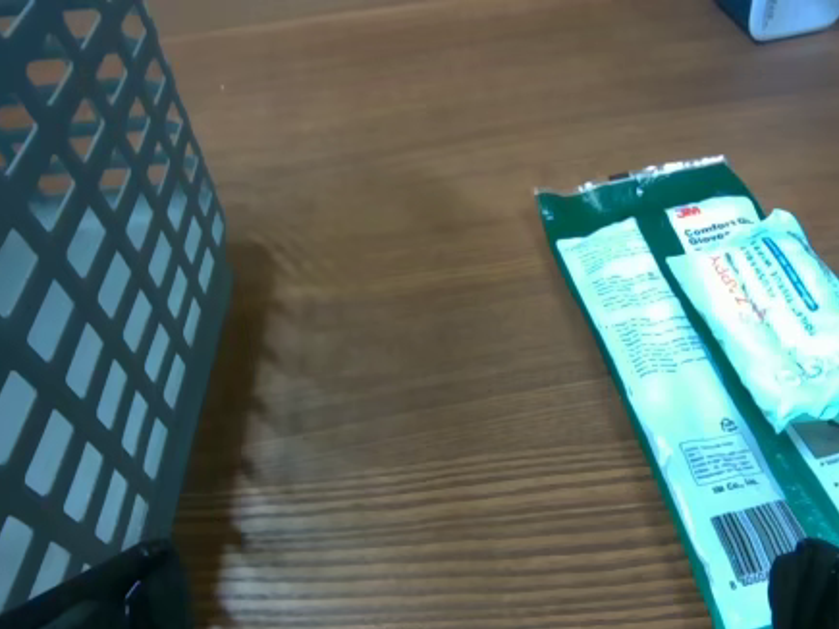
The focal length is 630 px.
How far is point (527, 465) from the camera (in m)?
0.316
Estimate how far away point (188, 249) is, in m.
0.315
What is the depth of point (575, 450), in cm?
31.9
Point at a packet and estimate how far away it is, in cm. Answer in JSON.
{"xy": [816, 359], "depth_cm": 29.5}
